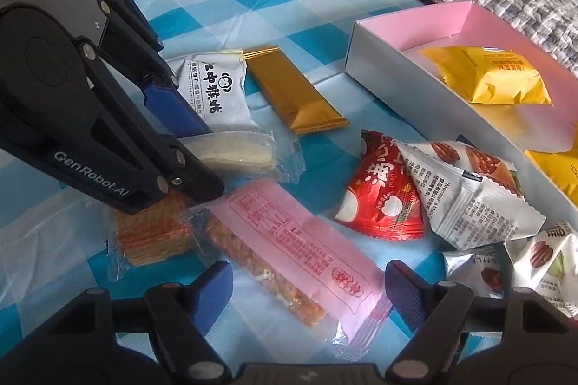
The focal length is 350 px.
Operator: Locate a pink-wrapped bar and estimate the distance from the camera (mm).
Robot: <296, 244>, 141 millimeters
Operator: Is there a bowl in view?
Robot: Nope.
